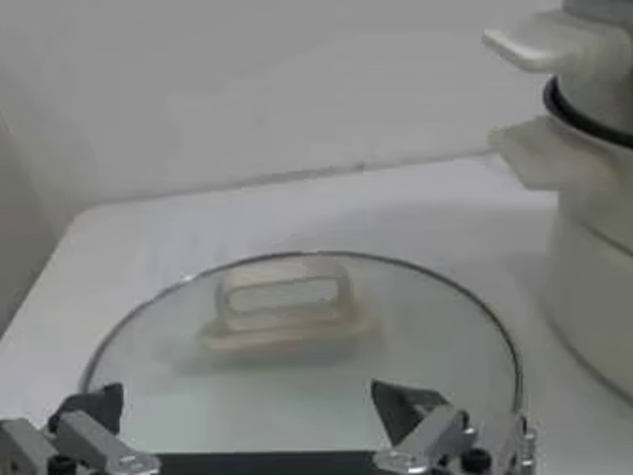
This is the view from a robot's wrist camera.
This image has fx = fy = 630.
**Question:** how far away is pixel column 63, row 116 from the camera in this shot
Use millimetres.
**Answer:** Maybe 685mm.

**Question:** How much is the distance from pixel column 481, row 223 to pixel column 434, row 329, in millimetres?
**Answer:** About 173mm apart.

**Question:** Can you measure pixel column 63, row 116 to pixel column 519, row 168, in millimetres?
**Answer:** I'd say 528mm.

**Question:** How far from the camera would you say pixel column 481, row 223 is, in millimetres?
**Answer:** Around 585mm.

